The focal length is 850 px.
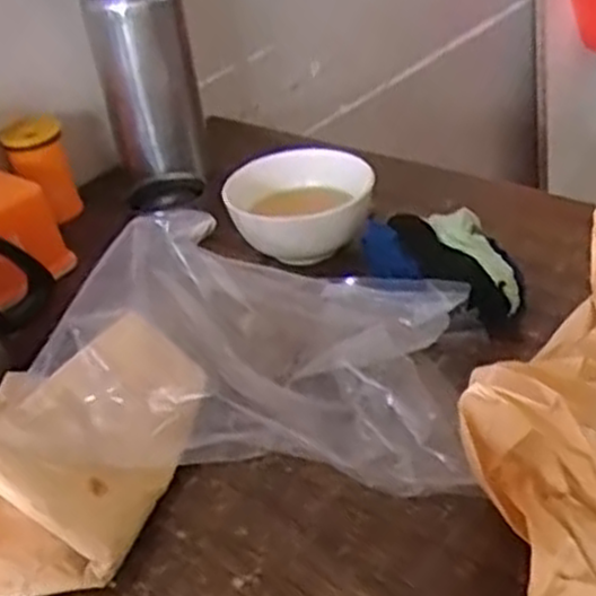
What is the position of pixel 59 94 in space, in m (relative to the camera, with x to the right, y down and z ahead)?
(-0.257, -0.219, 0.924)

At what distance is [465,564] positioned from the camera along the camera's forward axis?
1.296ft

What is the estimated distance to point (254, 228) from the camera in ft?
1.999

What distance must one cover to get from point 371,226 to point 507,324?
0.364 ft

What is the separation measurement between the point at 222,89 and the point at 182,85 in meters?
0.175

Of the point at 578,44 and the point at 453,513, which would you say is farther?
the point at 578,44

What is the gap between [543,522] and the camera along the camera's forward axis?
0.362 m

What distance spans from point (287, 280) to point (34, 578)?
216 millimetres

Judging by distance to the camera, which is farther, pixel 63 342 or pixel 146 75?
pixel 146 75

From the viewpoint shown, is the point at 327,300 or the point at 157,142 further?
the point at 157,142

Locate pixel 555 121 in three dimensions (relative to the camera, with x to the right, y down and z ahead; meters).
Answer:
(0.430, -0.295, 1.433)

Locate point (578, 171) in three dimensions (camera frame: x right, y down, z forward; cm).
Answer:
(50.5, -22.9, 154.6)

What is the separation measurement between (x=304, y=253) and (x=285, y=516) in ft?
0.764

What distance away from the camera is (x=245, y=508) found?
444 mm

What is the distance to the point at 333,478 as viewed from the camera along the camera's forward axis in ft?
1.488

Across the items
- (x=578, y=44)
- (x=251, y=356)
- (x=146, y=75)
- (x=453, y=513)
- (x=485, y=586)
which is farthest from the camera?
(x=578, y=44)

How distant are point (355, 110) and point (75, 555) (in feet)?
2.599

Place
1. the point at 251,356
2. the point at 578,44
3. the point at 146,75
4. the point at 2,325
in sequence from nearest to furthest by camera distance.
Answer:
the point at 251,356, the point at 2,325, the point at 146,75, the point at 578,44

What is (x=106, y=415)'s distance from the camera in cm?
45.1

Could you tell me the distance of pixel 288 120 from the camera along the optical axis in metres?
0.997

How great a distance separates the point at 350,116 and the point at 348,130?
0.67 inches

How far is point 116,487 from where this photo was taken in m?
0.426

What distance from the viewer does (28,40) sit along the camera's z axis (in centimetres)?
82.2
